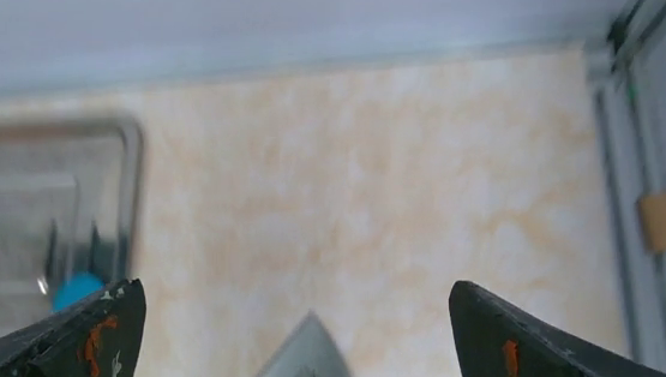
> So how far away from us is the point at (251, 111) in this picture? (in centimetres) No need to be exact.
50
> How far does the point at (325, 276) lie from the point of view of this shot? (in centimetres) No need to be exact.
44
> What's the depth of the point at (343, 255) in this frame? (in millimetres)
447
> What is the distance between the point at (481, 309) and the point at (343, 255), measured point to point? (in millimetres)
327
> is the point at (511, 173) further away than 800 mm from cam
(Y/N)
N
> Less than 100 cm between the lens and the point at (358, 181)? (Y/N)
Y
